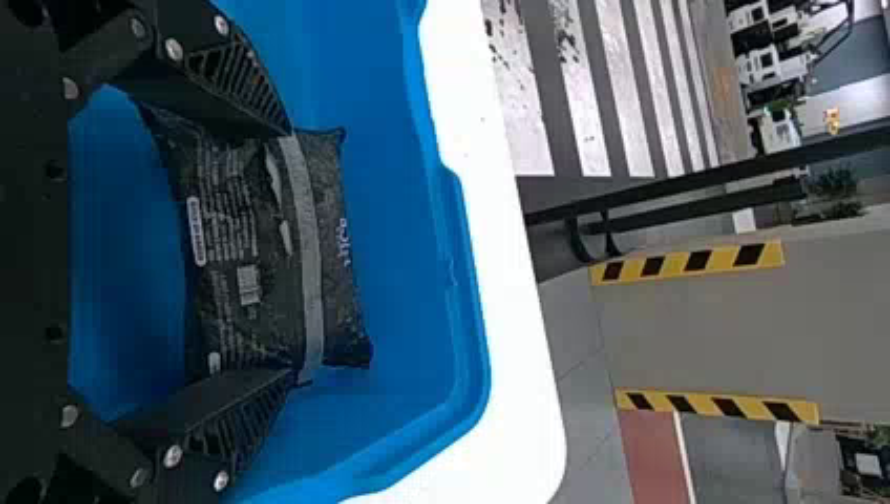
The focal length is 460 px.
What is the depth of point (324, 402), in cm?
20.9
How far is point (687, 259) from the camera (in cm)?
196.3
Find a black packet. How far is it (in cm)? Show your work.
Pixel: (257, 187)
Endpoints: (185, 250), (348, 228)
Apparent size = √((348 - 185)² + (250 - 228)²) = 164 px
Physical size ≈ 6.4 cm
Depth = focal length · physical size / apparent size = 460 · 6.4 / 164 = 18.0 cm
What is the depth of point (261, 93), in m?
0.153
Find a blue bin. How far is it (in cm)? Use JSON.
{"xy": [366, 425], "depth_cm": 18.5}
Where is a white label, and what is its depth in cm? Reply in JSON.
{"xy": [194, 204], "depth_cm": 15.9}
